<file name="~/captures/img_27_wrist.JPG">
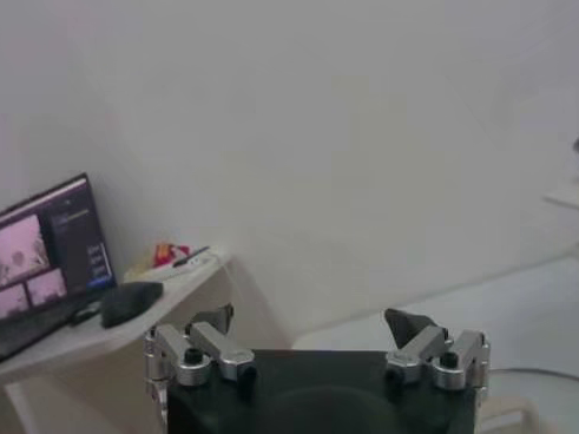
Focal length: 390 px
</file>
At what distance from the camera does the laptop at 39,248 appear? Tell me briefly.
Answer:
Roughly 0.817 meters.
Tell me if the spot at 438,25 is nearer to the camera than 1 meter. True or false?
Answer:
True
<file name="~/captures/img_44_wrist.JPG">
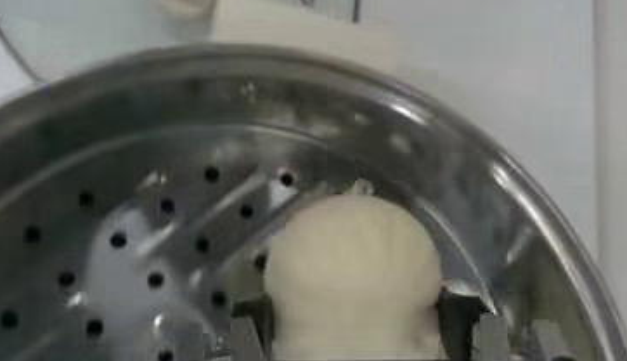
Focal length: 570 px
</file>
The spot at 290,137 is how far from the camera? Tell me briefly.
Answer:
I'd say 0.272 meters.
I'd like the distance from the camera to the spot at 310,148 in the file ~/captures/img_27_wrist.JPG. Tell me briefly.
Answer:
It's about 0.683 meters away.
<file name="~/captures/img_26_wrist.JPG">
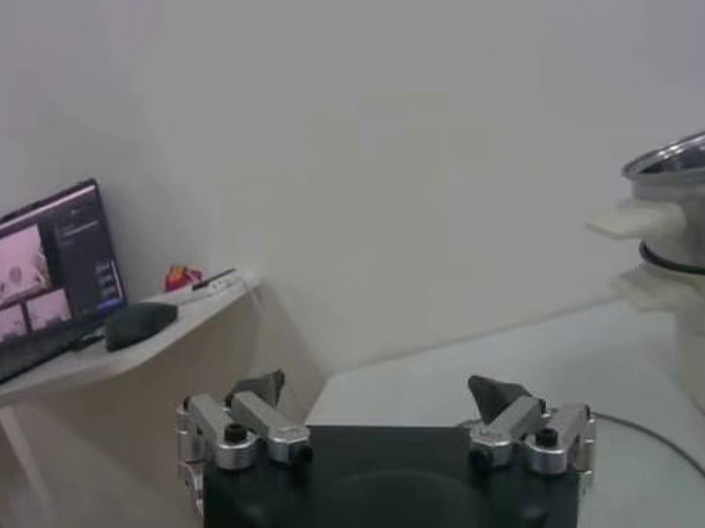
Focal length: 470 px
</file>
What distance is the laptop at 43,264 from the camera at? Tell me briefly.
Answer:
That's 0.859 meters.
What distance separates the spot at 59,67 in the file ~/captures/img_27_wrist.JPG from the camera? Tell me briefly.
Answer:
Roughly 0.769 meters from the viewpoint.
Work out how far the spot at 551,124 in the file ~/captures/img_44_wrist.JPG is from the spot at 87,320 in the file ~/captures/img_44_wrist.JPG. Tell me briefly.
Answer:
I get 0.423 meters.
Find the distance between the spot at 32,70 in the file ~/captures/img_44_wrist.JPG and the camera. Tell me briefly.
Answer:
Somewhere near 0.398 meters.
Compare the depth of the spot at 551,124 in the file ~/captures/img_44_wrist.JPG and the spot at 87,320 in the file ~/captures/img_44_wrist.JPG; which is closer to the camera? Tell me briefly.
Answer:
That would be the spot at 87,320 in the file ~/captures/img_44_wrist.JPG.
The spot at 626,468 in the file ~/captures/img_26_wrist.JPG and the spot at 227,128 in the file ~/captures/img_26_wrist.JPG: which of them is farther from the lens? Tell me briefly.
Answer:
It would be the spot at 227,128 in the file ~/captures/img_26_wrist.JPG.
